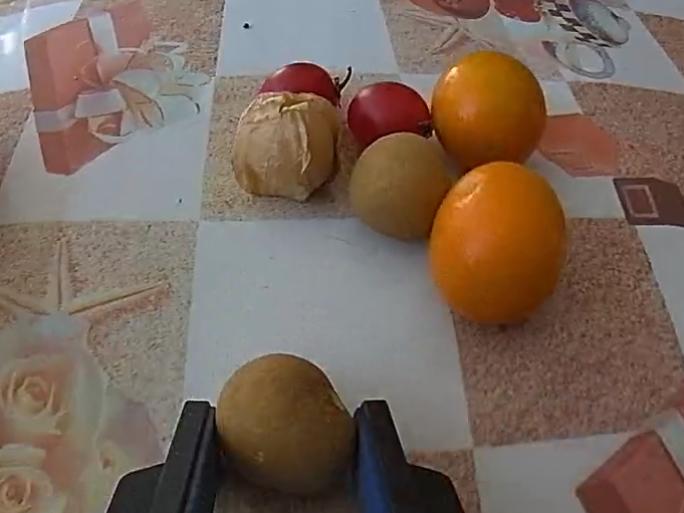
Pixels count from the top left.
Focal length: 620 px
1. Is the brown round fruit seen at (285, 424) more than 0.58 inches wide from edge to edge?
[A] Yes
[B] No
[A]
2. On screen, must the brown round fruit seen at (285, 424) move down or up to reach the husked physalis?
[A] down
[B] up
[B]
